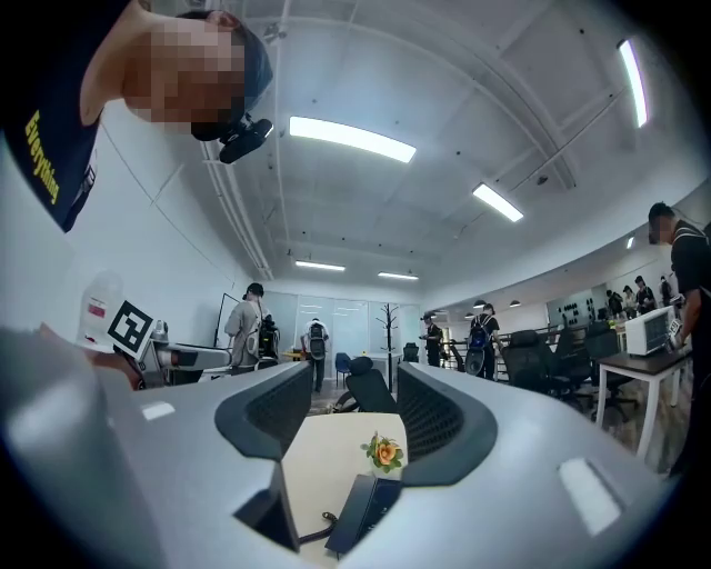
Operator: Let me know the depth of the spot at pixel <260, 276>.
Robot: About 15.3 ft from the camera.
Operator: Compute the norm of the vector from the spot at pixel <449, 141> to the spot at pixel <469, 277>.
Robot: About 11.5 ft.
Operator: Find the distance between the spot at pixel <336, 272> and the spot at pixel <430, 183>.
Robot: Roughly 12.0 ft.
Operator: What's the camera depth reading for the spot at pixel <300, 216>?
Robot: Approximately 11.8 ft.
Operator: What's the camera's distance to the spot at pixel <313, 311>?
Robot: About 15.7 ft from the camera.
